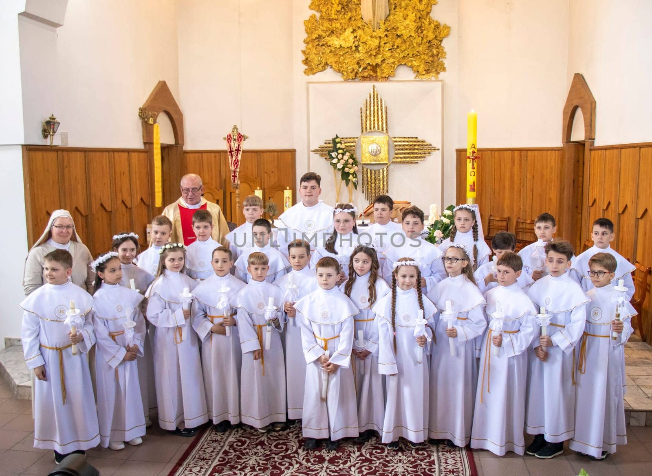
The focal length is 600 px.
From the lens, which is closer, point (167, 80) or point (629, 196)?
point (629, 196)

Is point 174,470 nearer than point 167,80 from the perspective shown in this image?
Yes

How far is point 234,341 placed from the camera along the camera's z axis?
484 centimetres

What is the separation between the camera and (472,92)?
1086cm

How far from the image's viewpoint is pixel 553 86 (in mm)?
10102

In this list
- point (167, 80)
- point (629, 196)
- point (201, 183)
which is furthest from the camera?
point (167, 80)

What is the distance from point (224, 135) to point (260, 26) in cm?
209

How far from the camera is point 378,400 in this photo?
4.63 meters

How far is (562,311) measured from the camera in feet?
14.0

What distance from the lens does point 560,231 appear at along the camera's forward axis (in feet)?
33.0

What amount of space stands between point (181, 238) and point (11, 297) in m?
2.06

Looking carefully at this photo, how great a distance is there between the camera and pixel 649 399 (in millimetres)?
5117

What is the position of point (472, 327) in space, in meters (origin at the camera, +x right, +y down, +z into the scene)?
(1.06, 0.65, 4.39)

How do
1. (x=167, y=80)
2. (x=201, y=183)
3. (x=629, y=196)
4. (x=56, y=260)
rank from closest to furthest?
(x=56, y=260) → (x=201, y=183) → (x=629, y=196) → (x=167, y=80)

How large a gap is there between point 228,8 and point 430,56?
12.3ft

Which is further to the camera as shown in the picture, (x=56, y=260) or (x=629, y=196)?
(x=629, y=196)

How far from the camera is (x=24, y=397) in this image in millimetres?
5664

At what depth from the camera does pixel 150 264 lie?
17.4ft

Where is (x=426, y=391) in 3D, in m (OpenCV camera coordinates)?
(0.76, 1.16, 4.54)

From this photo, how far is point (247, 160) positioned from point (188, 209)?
508 cm

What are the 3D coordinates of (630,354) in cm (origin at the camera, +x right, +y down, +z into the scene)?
(318, 121, 629)

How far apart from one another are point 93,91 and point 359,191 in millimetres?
5179

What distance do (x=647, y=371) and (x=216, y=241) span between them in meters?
4.30
